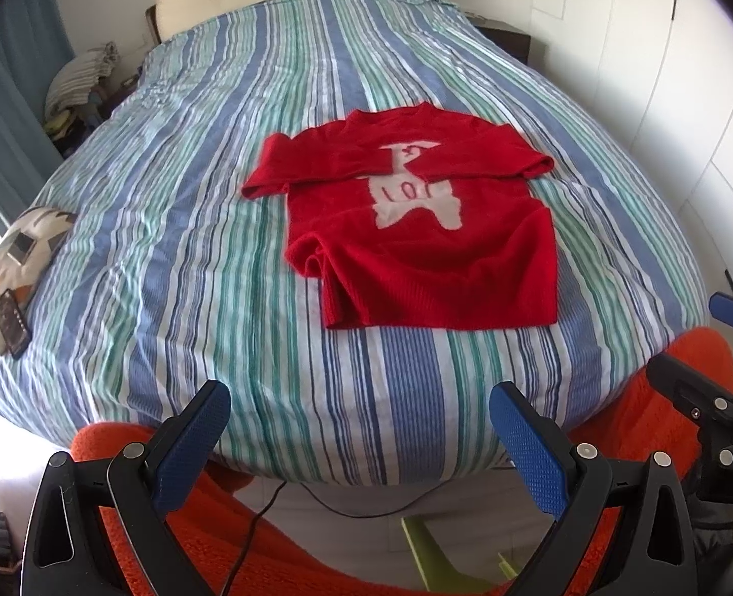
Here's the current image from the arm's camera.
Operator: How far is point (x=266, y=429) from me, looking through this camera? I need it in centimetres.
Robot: 30.2
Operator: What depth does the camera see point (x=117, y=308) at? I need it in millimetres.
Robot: 360
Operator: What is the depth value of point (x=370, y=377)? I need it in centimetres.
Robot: 30.2
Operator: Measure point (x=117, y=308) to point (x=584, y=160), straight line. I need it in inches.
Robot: 32.8
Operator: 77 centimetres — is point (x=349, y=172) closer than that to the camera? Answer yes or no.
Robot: yes
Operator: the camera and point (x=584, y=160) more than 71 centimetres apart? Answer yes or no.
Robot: no
